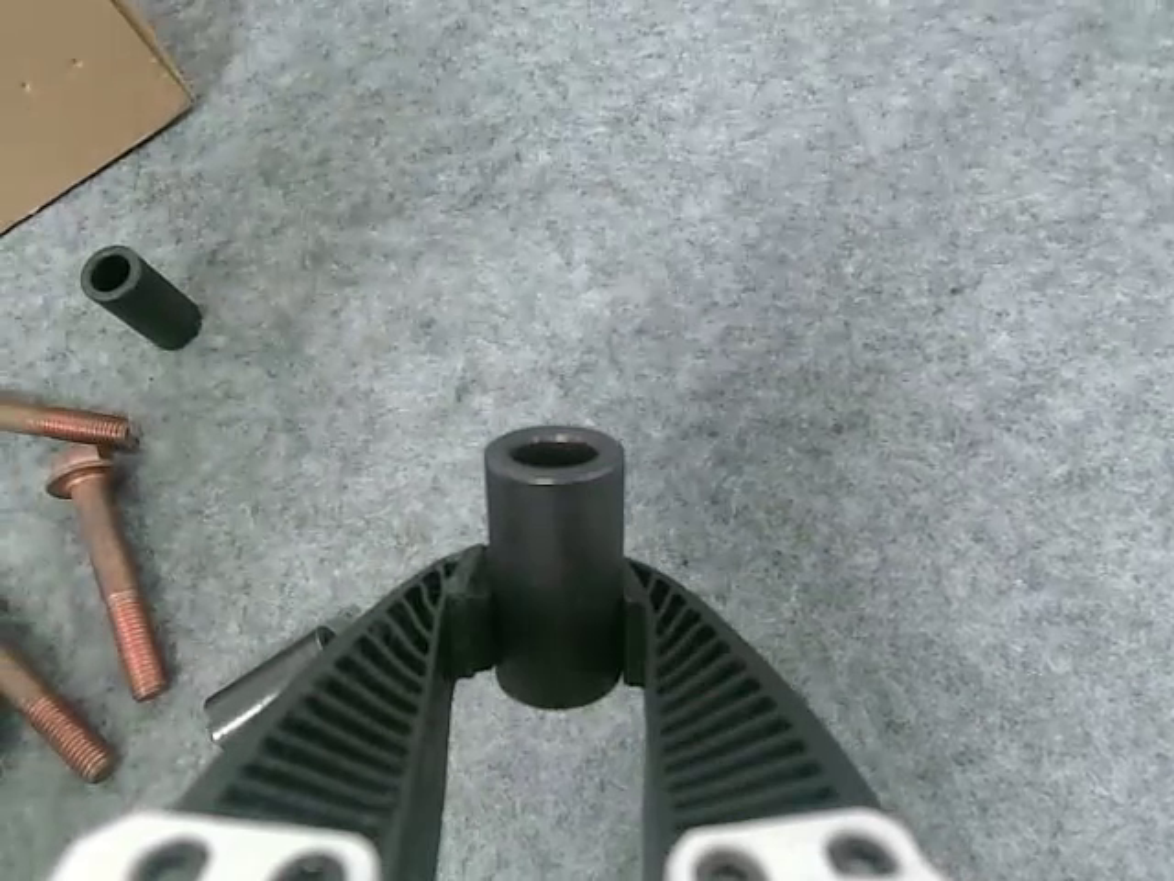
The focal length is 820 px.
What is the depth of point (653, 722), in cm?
9.5
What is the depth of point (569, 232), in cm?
26.2
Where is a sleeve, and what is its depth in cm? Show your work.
Position in the image: (556, 551)
Edges: (554, 426), (554, 709)
Size in pixels = 709 - 426 = 283 px
Real size ~ 4.1 cm
Depth = focal length * real size / size in pixels = 820 * 4.1 / 283 = 11.9 cm
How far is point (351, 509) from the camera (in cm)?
23.9
